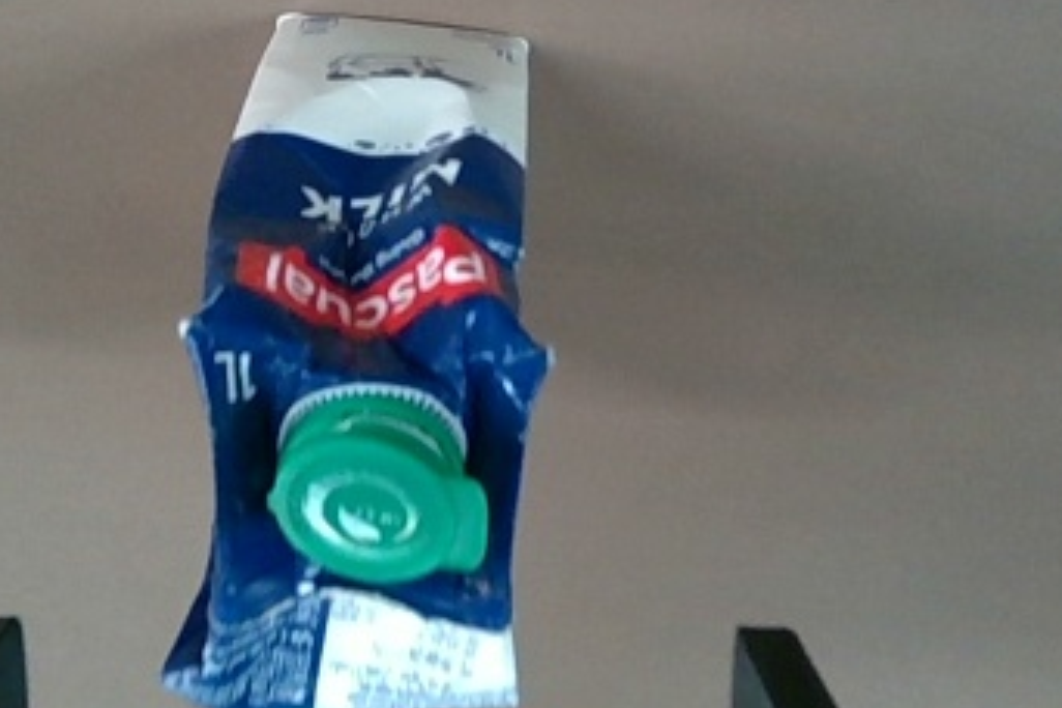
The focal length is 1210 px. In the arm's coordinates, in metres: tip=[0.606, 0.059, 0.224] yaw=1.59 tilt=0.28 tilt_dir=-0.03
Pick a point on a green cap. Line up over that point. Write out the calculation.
Green cap: pixel (377, 501)
Spot straight below the gripper: (403, 511)
Offset right in the image ~ -0.004 m
Offset up in the image ~ 0.002 m
Image right, in the arm's axes = (cos(yaw), sin(yaw)) = (cos(1.59), sin(1.59)) = (-0.019, 1.000)
Image up, in the arm's axes = (-sin(yaw), cos(yaw)) = (-1.000, -0.019)
Move = offset right * image right + offset up * image up = -0.004 * (-0.019, 1.000) + 0.002 * (-1.000, -0.019) = (-0.002, -0.004) m
Goal = tip + move = (0.606, 0.059) + (-0.002, -0.004) = (0.604, 0.055) m
Length of the move = sqrt((-0.002)**2 + (-0.004)**2) = 0.004 m
Lined up to begin with (within 0.02 m)? 0.004 < 0.02, so yes
